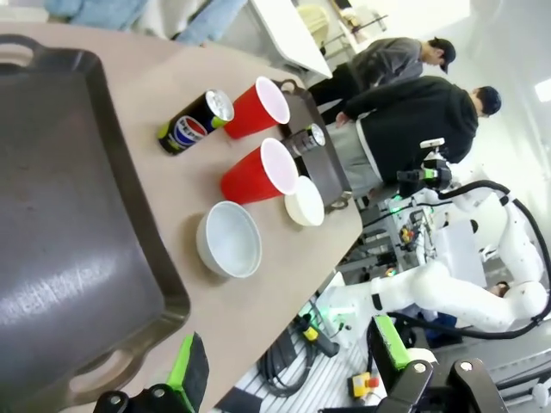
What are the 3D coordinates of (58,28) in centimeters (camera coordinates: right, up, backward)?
(-30.6, 27.0, -32.4)

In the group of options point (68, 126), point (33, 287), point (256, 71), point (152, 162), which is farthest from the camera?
point (256, 71)

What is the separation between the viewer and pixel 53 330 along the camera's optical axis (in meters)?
0.242

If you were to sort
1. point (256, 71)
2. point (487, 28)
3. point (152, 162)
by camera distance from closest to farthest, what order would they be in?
point (152, 162)
point (256, 71)
point (487, 28)

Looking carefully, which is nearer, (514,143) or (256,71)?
(256,71)

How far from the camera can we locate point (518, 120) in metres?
2.527

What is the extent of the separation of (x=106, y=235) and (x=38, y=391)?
0.643 ft

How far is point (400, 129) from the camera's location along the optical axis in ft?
3.900

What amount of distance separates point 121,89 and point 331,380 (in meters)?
0.939

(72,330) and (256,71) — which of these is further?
(256,71)

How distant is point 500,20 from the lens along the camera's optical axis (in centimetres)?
207.4

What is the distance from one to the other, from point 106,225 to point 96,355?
0.494ft

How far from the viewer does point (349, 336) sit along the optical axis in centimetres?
96.8

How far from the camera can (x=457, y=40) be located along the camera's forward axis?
3118 millimetres

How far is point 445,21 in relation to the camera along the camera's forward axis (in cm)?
292.5

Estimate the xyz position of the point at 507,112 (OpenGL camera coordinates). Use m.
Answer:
(2.737, 1.160, -2.707)

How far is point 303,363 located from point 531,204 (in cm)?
343.3

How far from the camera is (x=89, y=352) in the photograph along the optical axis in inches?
10.50

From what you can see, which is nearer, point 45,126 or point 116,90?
point 45,126

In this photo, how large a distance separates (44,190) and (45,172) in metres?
0.022

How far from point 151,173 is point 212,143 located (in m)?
0.164

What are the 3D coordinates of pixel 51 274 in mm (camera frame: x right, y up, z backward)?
(-221, -63, -259)

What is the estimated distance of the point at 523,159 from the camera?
2653mm
